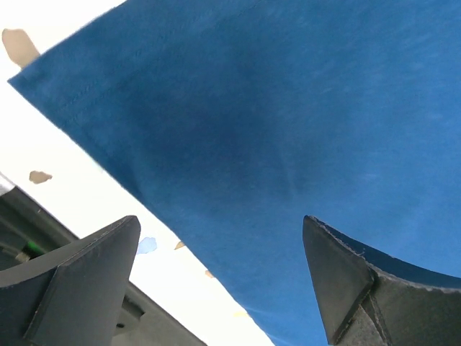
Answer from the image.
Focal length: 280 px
Measured sideways from the fingers, the position of the blue cloth at (245, 117) is 1.4 centimeters to the right.
Measured along the approach axis, the fingertips are short of the blue cloth at (245, 117) by 3.3 centimeters.
